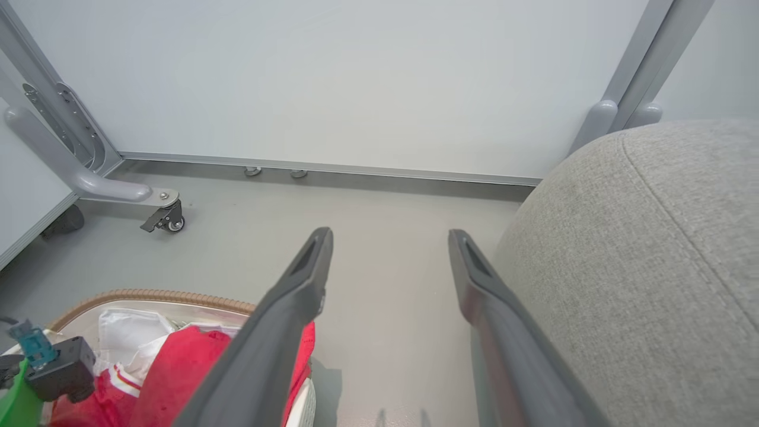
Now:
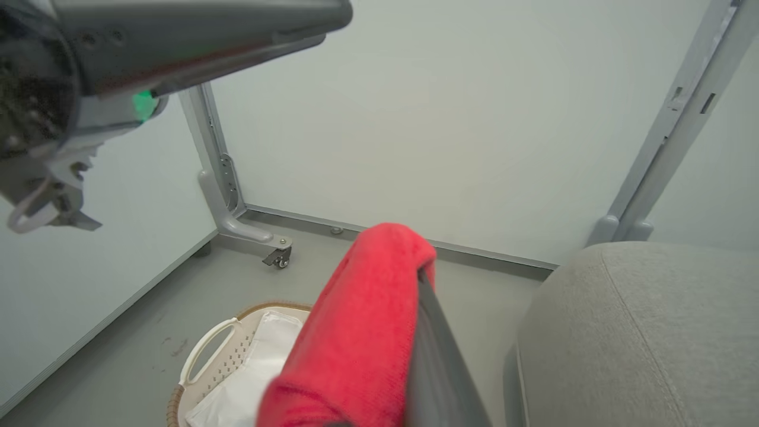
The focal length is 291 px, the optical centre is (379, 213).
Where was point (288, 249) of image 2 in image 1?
[175, 205]
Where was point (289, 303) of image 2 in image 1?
[135, 294]
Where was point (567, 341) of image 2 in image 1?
[578, 323]
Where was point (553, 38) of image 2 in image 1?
out of view
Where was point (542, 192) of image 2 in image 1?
[515, 74]
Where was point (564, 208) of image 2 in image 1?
[546, 96]
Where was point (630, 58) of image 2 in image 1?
out of view
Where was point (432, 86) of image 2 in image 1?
out of view
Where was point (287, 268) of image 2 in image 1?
[183, 231]
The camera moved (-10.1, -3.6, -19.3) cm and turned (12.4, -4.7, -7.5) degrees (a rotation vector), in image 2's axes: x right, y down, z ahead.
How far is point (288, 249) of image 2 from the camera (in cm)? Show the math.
In image 1: (175, 205)
Lens distortion: small
With the camera's turn undone = (175, 205) rotated by (-12.4, 4.7, 7.5) degrees = (206, 243)
Parallax in x = 206 - 288 = -82 px
Pixels from centre = 206 - 379 = -173 px
Depth = (focal length × move right - pixels from centre × move ahead) / parallax = (291 × (-10.1) - (-173) × (-19.3)) / (-82) = (-2939.1 - 3338.9) / (-82) = -6278 / (-82) = 76.6 cm
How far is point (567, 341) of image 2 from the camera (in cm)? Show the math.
In image 1: (578, 323)
Lens distortion: small
With the camera's turn undone = (578, 323) rotated by (-12.4, 4.7, 7.5) degrees = (621, 447)
Parallax in y = 447 - 341 = 106 px
Pixels from centre = 447 - 213 = 234 px
Depth = (focal length × move down - pixels from centre × move ahead) / parallax = (291 × (-3.6) - 234 × (-19.3)) / 106 = (-1047.6 - (-4516.2)) / 106 = 3468.6 / 106 = 32.7 cm
